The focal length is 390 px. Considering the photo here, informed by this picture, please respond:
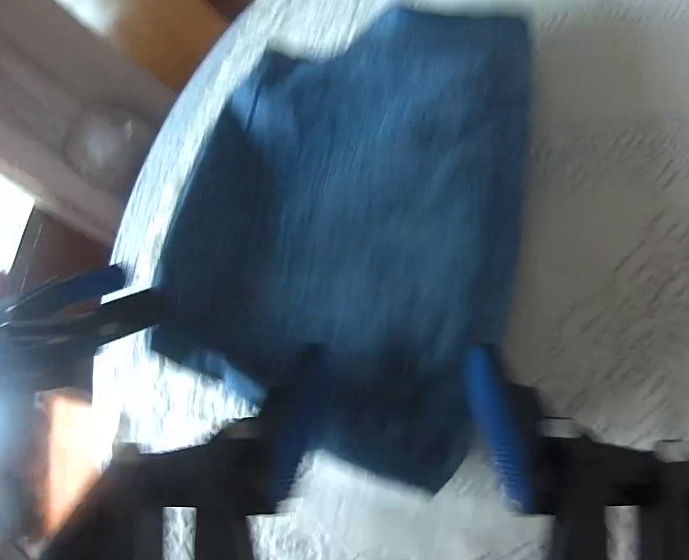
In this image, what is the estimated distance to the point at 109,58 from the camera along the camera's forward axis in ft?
2.825

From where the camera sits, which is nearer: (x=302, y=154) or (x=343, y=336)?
(x=343, y=336)

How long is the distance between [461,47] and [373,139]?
0.070 meters

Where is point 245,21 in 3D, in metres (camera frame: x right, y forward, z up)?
(-0.169, 0.500, 0.394)

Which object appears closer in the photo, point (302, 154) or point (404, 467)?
point (404, 467)

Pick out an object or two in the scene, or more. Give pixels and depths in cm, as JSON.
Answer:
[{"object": "jeans", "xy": [357, 198], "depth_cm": 19.4}]

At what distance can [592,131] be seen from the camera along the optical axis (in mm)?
156

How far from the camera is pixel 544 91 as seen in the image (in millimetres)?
178

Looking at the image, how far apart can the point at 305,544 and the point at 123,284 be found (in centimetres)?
16.6

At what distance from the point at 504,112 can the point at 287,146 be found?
0.133m

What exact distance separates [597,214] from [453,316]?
8.1 cm

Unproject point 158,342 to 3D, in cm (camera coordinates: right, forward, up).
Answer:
(-11.5, 21.9, -3.9)

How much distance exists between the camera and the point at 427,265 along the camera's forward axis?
0.161 m

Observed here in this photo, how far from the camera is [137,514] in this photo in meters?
0.061

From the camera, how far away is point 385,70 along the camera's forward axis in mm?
200

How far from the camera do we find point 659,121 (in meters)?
0.134

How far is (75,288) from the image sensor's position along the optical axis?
0.503ft

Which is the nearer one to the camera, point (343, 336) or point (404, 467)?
point (404, 467)
